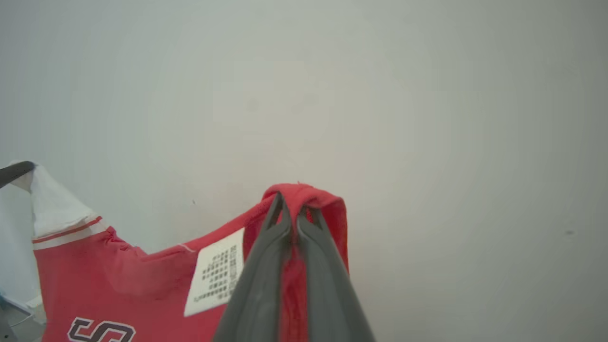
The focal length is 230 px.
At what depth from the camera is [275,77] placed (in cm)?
38.2

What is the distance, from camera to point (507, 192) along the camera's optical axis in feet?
0.955

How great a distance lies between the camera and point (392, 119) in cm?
33.5

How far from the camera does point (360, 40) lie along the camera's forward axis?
0.327 m

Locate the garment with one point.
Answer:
(118, 280)

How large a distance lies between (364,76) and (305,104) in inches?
3.87

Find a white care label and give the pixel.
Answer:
(215, 273)

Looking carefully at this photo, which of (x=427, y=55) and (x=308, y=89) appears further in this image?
(x=308, y=89)

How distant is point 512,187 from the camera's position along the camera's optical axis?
289 mm

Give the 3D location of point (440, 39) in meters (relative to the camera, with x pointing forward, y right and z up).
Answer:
(0.294, 0.175, 0.168)

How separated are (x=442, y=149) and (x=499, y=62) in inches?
4.85

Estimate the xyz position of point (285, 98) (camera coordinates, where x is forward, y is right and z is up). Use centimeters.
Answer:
(38.5, -2.9, 11.8)

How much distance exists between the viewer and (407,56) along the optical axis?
31.2cm

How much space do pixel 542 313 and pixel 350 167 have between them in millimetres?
341

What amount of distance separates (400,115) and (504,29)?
151 millimetres

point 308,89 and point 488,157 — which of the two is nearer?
point 488,157

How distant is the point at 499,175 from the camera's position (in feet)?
0.957

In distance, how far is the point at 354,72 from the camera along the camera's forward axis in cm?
34.0
